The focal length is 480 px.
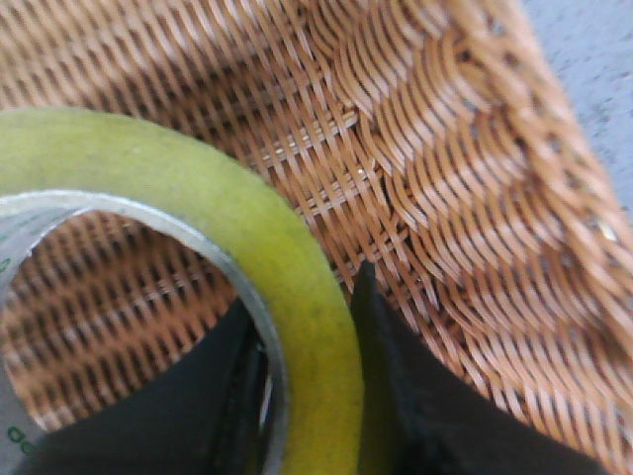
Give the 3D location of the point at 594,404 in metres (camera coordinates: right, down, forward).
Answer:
(0.079, 0.054, 0.139)

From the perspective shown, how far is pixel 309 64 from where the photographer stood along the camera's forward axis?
0.171 metres

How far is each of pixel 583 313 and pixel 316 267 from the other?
7.9 cm

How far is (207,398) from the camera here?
71 mm

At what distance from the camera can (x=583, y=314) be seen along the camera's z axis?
0.129 meters

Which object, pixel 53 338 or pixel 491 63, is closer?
pixel 491 63

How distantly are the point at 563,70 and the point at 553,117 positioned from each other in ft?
0.266

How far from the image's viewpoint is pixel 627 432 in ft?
0.439

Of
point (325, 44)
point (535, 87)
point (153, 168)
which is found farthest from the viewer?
point (325, 44)

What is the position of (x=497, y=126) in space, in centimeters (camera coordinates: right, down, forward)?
(4.6, -2.3, 12.6)

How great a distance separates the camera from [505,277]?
14.7 cm

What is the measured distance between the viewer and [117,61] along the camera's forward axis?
0.568ft

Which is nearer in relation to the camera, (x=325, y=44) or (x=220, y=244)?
(x=220, y=244)

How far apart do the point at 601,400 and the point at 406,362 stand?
3.39 inches

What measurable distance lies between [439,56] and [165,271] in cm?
11.4

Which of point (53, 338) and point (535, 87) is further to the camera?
point (53, 338)

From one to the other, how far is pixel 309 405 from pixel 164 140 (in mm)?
58

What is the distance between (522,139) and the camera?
123mm

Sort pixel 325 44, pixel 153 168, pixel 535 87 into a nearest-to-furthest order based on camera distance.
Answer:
pixel 153 168 → pixel 535 87 → pixel 325 44

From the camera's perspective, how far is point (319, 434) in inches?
3.81

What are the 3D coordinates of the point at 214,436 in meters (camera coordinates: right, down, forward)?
(-0.013, 0.027, 0.061)

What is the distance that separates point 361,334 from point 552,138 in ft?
0.217

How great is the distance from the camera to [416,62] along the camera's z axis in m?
0.140
